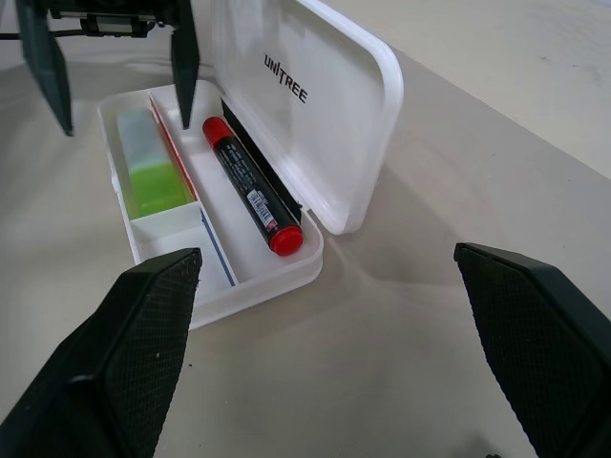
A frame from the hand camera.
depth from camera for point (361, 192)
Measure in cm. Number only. 15.7
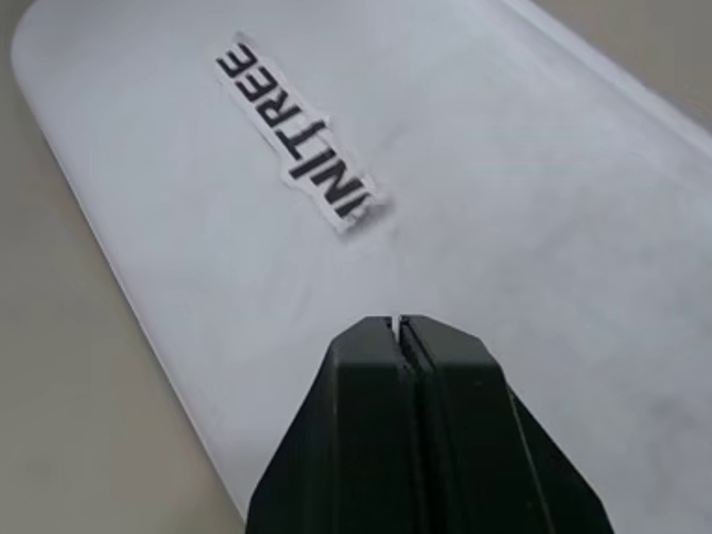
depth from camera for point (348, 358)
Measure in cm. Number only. 7.7
